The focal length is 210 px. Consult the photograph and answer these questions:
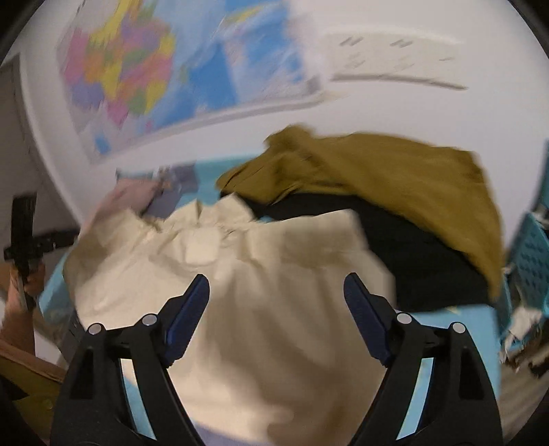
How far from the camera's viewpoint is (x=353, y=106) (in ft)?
1.036

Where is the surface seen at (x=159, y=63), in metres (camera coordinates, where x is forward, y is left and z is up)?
(0.312, 0.250, 0.344)

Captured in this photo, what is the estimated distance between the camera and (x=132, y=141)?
1.593 ft

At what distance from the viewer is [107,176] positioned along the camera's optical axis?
632 millimetres

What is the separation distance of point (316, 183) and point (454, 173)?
19.2 cm

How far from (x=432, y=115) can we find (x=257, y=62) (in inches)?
12.97

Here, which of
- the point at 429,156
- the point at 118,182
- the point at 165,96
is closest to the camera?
the point at 429,156

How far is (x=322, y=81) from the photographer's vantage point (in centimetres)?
29.9

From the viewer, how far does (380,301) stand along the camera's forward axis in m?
0.080

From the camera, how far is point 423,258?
17.3 cm

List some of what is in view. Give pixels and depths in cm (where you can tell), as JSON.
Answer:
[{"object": "map", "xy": [165, 69], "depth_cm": 32.1}, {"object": "olive garment", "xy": [395, 172], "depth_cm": 20.4}, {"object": "pink garment", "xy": [127, 196]}, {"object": "desk", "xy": [456, 316]}, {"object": "black garment", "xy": [412, 247], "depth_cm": 18.4}, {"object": "cream garment", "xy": [257, 292]}]

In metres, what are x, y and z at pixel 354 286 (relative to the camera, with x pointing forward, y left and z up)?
(0.094, -0.038, -0.031)

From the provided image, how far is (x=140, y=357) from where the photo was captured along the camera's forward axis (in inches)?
1.92

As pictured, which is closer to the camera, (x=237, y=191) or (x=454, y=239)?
(x=454, y=239)

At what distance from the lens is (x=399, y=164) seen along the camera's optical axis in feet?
0.693

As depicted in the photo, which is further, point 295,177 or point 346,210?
point 295,177

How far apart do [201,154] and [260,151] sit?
15.5cm

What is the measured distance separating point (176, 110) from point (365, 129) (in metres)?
0.406
